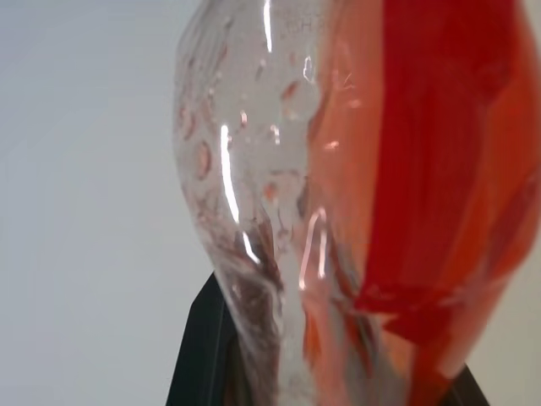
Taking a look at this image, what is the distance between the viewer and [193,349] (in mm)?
63
